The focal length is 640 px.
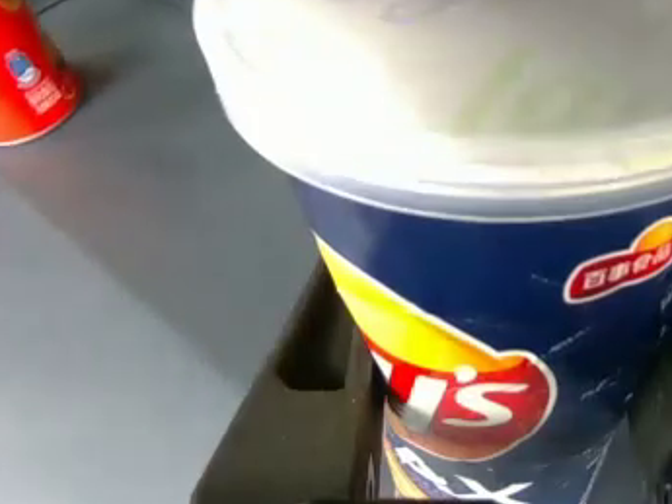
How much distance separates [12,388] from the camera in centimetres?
29.9

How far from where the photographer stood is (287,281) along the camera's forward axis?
308 millimetres

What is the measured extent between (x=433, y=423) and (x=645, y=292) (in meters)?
0.037

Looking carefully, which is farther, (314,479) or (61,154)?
(61,154)

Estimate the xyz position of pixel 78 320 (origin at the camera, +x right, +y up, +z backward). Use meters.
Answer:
(-0.113, -0.031, -0.314)

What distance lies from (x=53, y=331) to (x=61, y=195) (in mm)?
81

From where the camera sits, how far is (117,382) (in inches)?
11.52

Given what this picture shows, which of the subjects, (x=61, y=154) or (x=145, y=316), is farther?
(x=61, y=154)

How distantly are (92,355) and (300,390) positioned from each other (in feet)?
0.780

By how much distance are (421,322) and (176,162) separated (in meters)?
0.311

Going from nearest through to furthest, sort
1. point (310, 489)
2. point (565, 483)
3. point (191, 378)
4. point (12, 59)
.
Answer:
point (310, 489) < point (565, 483) < point (191, 378) < point (12, 59)

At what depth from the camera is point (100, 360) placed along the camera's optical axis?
0.300m

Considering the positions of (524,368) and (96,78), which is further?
(96,78)

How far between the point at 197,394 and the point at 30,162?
177mm

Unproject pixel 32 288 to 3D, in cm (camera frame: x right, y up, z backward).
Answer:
(-13.9, -1.7, -32.8)

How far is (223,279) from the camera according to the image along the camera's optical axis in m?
0.314

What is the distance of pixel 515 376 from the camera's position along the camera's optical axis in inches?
2.97

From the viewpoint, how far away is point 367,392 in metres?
0.084

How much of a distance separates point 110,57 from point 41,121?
6.6 centimetres

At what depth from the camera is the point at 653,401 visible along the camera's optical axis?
87 mm

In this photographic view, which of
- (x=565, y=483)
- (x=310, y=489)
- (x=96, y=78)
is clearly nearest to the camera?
(x=310, y=489)

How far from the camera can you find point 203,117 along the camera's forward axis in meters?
0.378

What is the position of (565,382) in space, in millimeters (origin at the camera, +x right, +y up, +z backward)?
(29, -17, -78)
